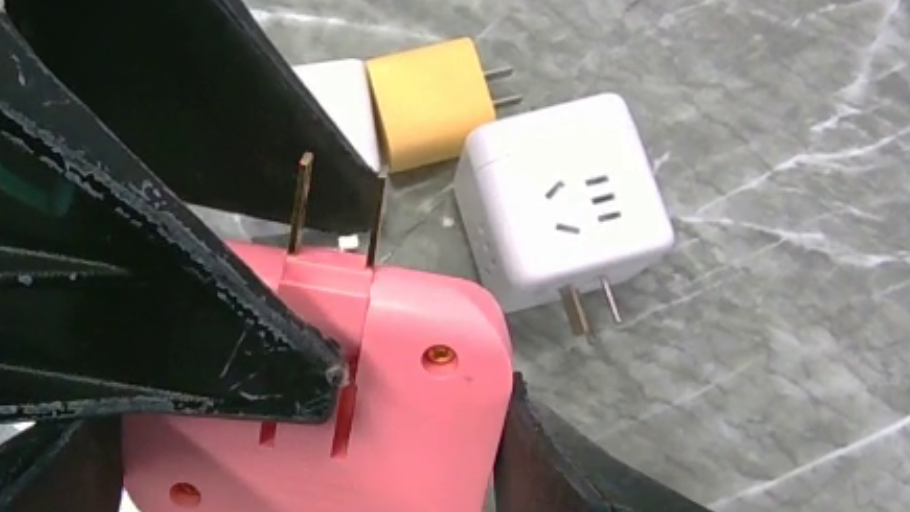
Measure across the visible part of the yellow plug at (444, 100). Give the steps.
Actual size ≈ 4.3 cm
Edges: (377, 117), (489, 89)
Size in the image = √((489 - 377)² + (117 - 89)²) = 115 px
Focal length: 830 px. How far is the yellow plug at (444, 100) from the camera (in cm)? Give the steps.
Distance from the camera = focal length × actual size / size in the image = 830 × 4.3 / 115 = 31.0 cm
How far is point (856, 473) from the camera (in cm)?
30.1
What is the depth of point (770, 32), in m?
0.339
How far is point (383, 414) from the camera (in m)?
0.134
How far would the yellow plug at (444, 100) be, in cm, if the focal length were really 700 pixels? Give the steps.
Distance from the camera = focal length × actual size / size in the image = 700 × 4.3 / 115 = 26.2 cm
